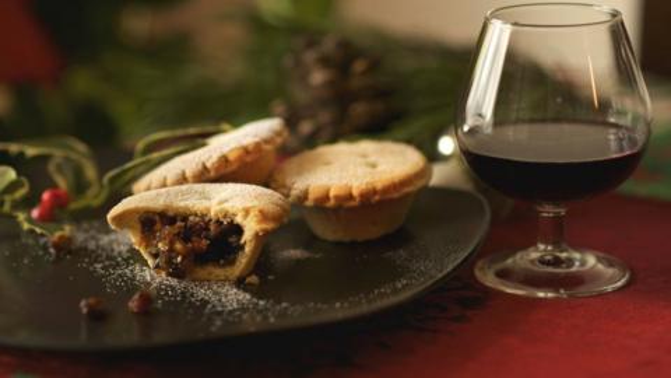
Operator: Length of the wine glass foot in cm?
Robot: 6.2
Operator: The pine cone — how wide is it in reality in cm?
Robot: 7.3
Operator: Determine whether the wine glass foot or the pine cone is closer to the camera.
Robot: wine glass foot
